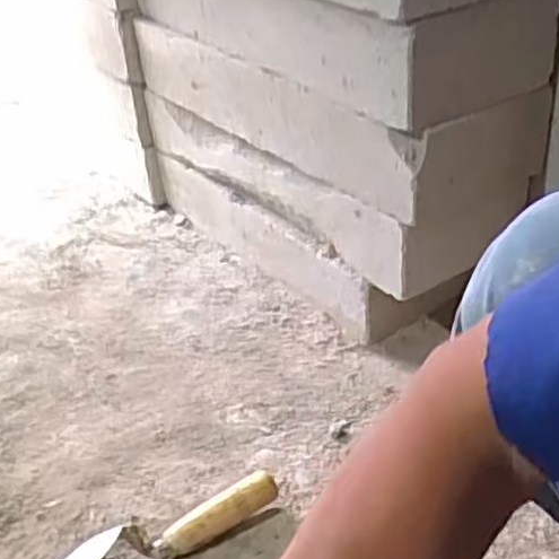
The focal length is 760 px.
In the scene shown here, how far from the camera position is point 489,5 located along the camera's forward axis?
752 mm

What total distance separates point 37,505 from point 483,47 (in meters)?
0.643

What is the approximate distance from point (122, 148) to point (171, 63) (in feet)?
0.765

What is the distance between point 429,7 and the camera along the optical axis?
2.306 ft

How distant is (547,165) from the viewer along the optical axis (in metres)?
0.900

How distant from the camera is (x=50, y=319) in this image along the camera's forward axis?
1077 mm

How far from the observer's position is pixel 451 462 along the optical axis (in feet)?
1.035

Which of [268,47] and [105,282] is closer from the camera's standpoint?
[268,47]

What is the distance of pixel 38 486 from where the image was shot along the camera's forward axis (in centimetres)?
80.4

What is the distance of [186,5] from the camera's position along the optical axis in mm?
1051

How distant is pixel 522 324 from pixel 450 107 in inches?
20.25

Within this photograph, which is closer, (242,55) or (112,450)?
(112,450)

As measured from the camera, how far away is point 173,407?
2.940 ft

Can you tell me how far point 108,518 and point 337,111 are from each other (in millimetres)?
484

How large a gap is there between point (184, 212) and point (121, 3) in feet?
0.996

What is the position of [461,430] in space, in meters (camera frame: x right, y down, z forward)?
(0.079, 0.065, 0.319)

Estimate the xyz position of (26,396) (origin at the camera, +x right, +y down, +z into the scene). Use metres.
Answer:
(-0.305, 0.145, 0.933)

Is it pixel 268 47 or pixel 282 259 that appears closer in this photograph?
pixel 268 47

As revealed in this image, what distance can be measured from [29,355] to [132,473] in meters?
0.274

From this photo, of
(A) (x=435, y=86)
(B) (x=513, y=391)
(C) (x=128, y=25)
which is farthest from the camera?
(C) (x=128, y=25)

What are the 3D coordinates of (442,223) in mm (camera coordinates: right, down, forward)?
(177, -59, 833)

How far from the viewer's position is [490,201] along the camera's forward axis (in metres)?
0.863

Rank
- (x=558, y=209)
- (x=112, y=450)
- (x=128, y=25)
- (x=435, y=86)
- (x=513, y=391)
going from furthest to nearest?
(x=128, y=25)
(x=112, y=450)
(x=435, y=86)
(x=558, y=209)
(x=513, y=391)
